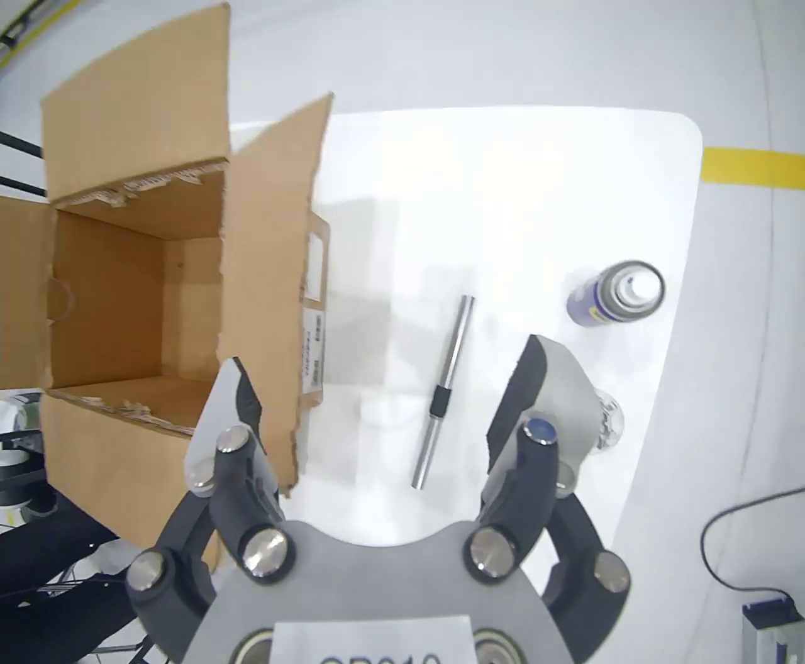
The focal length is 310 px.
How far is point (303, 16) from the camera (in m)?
1.114
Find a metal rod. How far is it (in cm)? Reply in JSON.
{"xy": [450, 370], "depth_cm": 33.5}
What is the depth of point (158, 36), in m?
0.232
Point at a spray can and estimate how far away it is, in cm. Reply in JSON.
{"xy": [617, 295], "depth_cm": 20.4}
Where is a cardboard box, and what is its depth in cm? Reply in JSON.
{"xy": [144, 276], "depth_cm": 45.2}
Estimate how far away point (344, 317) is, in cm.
38.2
